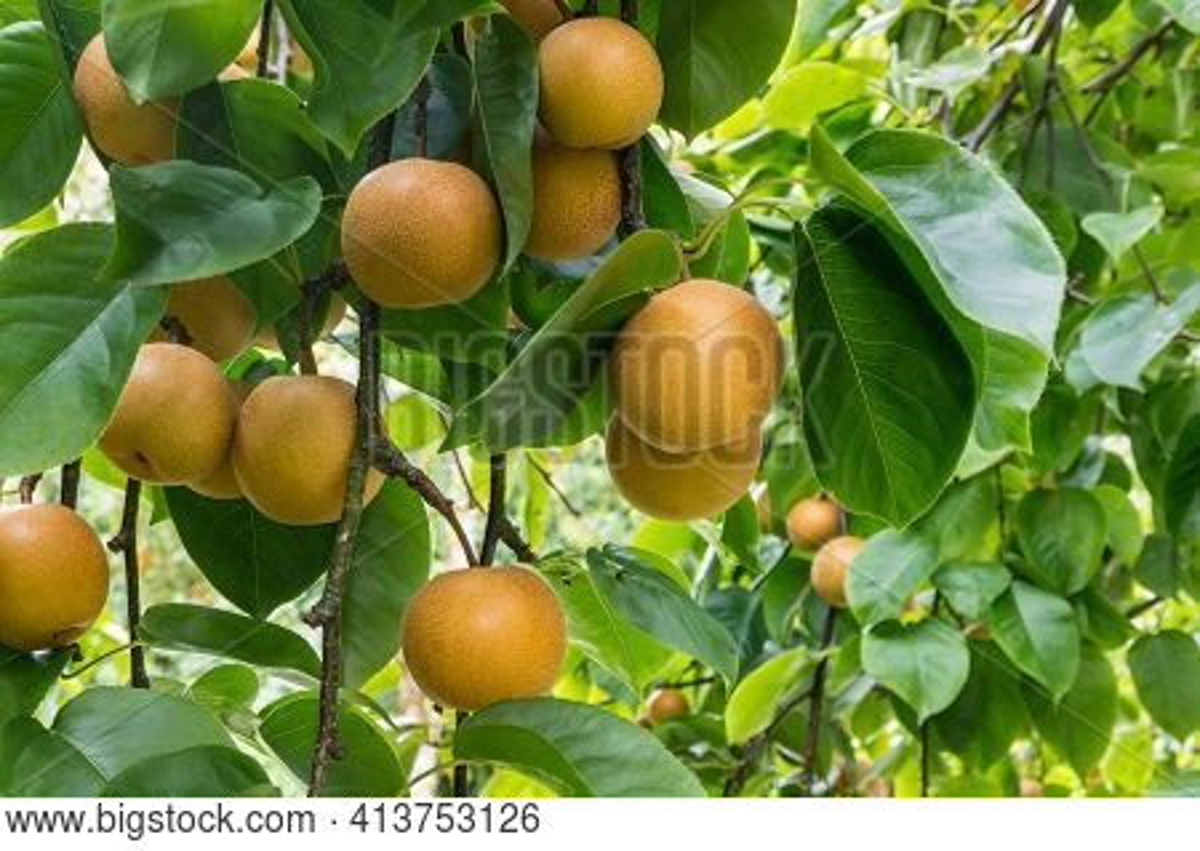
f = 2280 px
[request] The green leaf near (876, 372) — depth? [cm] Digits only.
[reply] 106.3
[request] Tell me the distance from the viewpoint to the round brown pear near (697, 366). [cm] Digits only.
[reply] 100.6
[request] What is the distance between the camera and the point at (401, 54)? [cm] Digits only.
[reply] 100.4
